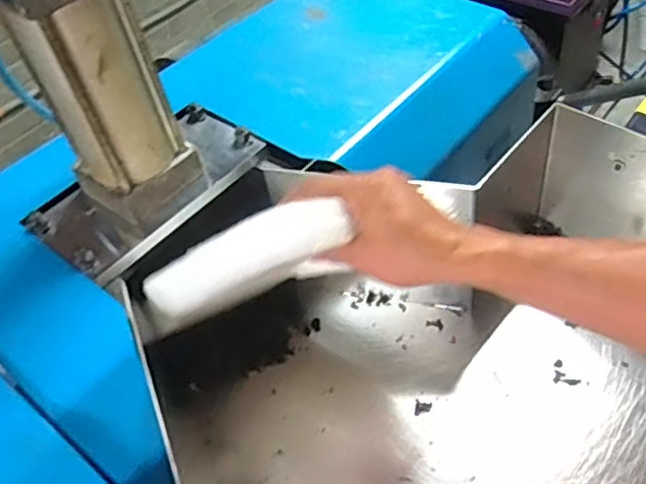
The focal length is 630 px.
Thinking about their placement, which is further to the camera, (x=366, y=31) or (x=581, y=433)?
(x=366, y=31)

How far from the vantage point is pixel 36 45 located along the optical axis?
52.0cm

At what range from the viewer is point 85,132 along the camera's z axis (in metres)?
0.59

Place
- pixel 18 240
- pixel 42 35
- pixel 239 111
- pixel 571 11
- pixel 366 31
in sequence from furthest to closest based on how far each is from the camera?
pixel 571 11, pixel 366 31, pixel 239 111, pixel 18 240, pixel 42 35

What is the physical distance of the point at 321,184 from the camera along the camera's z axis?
0.51 meters

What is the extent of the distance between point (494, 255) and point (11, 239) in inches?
18.40

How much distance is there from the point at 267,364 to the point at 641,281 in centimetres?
47.7

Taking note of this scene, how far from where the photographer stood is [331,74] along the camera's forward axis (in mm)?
771

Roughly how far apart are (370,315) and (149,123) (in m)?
0.37

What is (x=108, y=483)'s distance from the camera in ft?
1.74

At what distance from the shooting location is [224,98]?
0.75 metres

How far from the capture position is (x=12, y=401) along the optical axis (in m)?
0.53

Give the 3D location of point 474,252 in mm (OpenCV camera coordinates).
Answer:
(117, 7, 476)

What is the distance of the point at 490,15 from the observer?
2.695 feet

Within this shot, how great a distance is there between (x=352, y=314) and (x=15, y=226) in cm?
39.5

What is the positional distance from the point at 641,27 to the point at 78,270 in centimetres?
250.6

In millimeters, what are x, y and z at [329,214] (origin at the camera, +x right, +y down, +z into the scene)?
(6, -23, 492)

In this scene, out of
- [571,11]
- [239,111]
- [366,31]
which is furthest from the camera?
[571,11]

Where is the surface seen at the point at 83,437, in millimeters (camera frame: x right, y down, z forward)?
(-183, 150, 532)

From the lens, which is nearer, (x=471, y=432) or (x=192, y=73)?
(x=471, y=432)

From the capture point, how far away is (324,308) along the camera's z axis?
2.731 ft

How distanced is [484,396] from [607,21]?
1123mm

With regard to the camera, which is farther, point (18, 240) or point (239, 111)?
point (239, 111)
